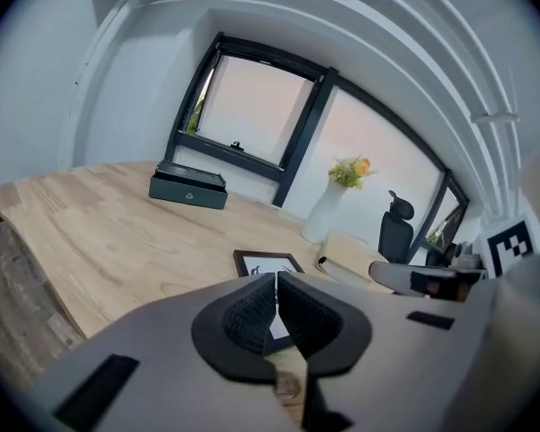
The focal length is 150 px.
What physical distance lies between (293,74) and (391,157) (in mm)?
1070

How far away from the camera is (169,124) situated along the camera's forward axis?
78.4 centimetres

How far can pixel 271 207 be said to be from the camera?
755mm

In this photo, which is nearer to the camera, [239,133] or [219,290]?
[219,290]

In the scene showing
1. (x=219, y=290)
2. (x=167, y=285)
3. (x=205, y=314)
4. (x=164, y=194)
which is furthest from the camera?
(x=164, y=194)

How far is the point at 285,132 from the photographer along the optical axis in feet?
3.356

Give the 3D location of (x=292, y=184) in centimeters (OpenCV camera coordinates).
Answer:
(17.4, -23.7, 108.6)

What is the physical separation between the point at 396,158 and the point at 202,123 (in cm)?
171.3

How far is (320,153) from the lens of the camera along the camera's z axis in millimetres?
1014

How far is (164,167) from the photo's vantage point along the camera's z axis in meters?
0.416

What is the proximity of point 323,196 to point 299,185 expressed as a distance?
0.605m

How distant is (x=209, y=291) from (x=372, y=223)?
1.514m

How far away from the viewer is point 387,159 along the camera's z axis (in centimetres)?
100.4

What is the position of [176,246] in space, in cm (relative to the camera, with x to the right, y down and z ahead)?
(-18.0, 6.1, 25.9)

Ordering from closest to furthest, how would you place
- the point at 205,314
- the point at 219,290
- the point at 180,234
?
the point at 205,314
the point at 219,290
the point at 180,234

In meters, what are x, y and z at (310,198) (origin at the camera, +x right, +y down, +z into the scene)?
(0.319, -0.137, 1.124)

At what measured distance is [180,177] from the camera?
1.387 ft

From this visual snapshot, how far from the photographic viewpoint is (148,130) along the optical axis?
643mm

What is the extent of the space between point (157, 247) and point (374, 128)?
1.477 meters

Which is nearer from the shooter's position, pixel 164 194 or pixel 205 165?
pixel 164 194

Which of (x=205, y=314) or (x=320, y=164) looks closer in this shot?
(x=205, y=314)

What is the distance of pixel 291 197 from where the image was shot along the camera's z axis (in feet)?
3.662

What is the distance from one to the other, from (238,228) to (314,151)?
2.933 ft
